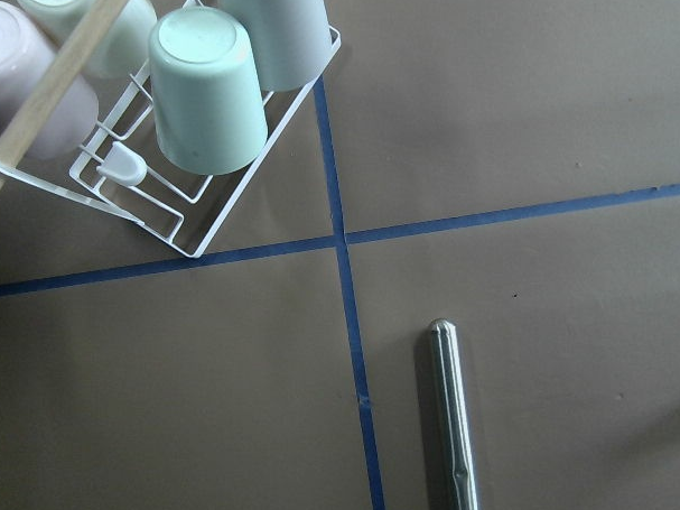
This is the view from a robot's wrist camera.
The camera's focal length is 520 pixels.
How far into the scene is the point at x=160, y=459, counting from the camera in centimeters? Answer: 42.8 cm
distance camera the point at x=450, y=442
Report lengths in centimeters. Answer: 40.5 cm
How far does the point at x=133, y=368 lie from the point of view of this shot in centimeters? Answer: 43.6 cm
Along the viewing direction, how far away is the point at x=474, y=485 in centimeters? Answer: 39.9 cm
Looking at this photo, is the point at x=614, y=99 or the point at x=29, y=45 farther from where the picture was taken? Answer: the point at x=614, y=99
